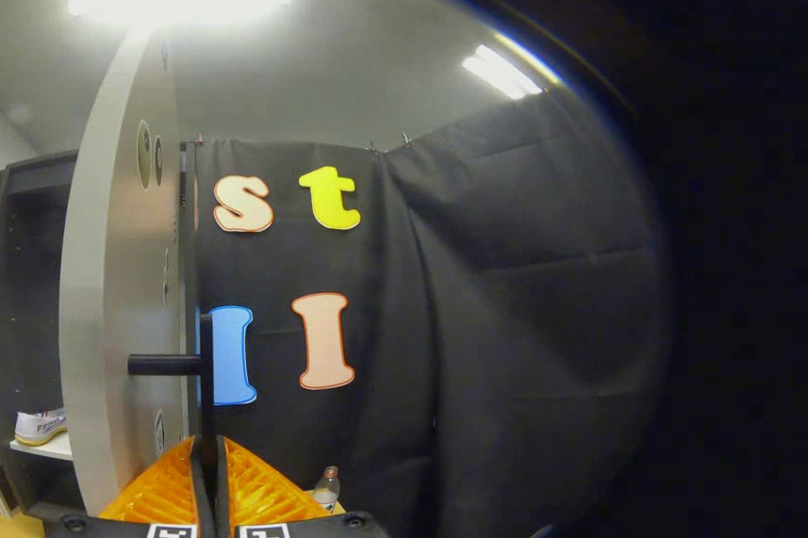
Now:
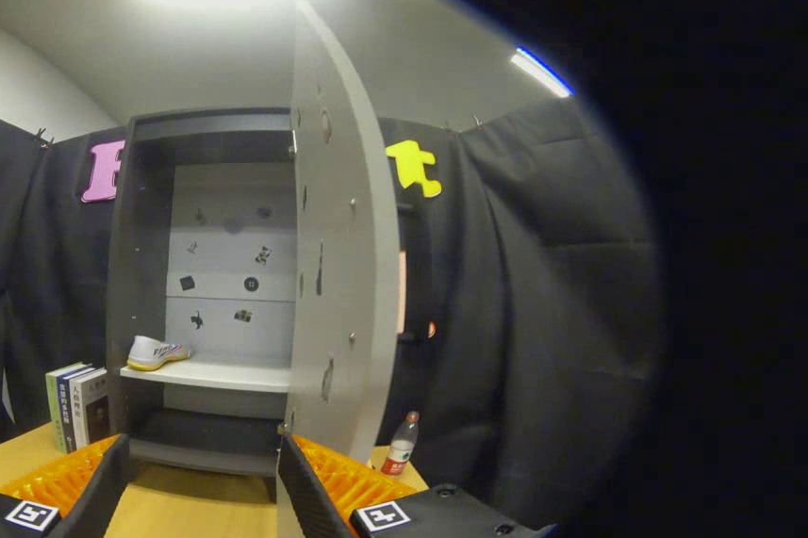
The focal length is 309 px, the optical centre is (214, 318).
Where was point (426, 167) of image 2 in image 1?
[344, 195]
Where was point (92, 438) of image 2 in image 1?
[6, 498]
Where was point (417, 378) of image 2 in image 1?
[338, 422]
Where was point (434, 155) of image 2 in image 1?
[353, 181]
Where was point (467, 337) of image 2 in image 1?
[392, 375]
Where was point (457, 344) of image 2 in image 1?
[382, 382]
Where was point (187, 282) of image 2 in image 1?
hidden
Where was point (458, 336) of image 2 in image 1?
[383, 374]
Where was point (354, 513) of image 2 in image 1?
on the gripper
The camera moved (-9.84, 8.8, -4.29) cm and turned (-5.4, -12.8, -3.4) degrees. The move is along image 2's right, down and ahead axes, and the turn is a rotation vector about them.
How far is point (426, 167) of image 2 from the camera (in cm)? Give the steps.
In image 1: (344, 195)
Lens distortion: too large to triangulate
Estimated depth: about 72.0 cm
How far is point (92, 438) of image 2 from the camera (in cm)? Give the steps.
In image 1: (6, 498)
Lens distortion: too large to triangulate
Estimated depth: about 62.4 cm
